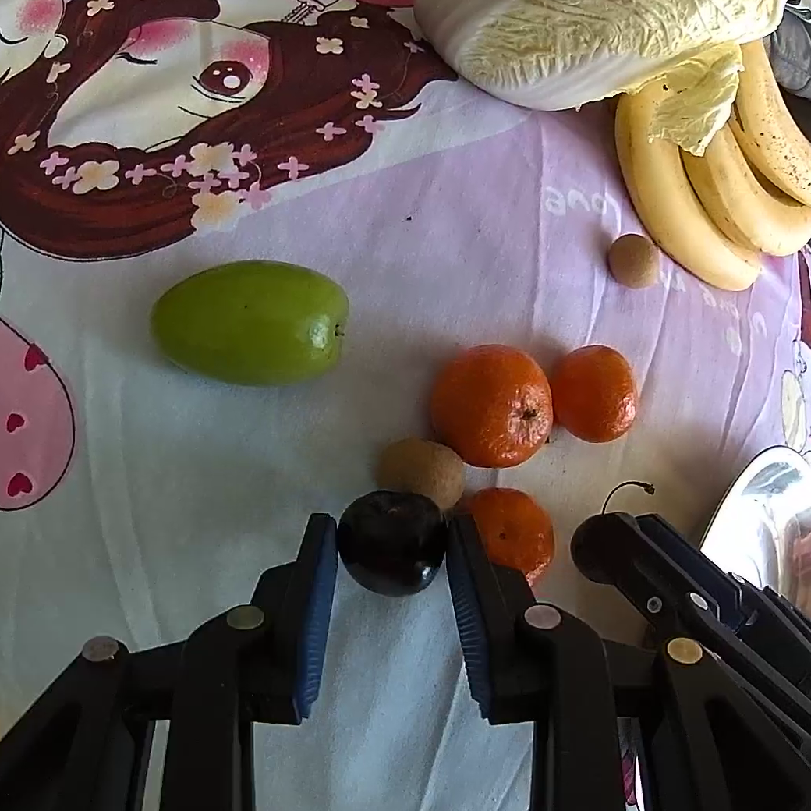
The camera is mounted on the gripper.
If a pan meant to centre the green apple-like fruit at (243, 322) went the wrong way, which edge of the view would the green apple-like fruit at (243, 322) drift toward, left or right?
Left.

Would a robot that believes the small brown fruit at (412, 466) is further left than the green apple-like fruit at (243, 322) in this view be mistaken?
Yes.

